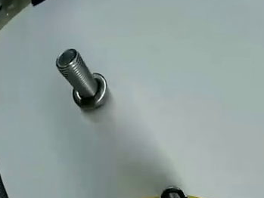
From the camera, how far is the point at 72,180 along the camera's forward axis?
135 millimetres

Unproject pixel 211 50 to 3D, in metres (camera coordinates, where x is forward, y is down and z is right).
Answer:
(0.179, -0.065, 0.096)

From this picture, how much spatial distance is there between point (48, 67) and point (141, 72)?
0.433 ft

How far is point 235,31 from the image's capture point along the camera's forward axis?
0.20 metres

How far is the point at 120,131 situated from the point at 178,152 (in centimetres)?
5.8

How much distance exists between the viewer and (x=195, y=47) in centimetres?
18.3

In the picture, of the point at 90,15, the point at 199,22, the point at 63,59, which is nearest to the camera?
the point at 63,59

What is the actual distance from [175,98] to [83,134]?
0.325 ft

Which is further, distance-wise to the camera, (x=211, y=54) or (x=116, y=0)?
(x=116, y=0)

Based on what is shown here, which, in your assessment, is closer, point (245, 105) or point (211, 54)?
point (245, 105)

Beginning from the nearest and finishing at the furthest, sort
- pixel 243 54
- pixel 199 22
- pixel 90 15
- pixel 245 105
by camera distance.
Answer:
pixel 245 105 < pixel 243 54 < pixel 199 22 < pixel 90 15

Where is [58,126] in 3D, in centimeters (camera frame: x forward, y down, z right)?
(16.1, 2.6, -8.1)

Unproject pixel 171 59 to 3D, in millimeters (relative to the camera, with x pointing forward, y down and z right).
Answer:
(178, -47, 44)

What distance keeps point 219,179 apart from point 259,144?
0.203ft

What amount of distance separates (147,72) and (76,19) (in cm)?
17.3

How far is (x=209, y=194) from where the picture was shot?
0.372 feet

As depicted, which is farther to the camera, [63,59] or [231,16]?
[231,16]

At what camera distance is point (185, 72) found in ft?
0.55

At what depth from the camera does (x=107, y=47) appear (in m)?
0.20

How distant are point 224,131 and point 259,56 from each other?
0.14 m

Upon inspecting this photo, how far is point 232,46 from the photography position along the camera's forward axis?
0.18m

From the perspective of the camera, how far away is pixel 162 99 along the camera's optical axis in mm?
158

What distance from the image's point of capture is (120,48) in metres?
0.19
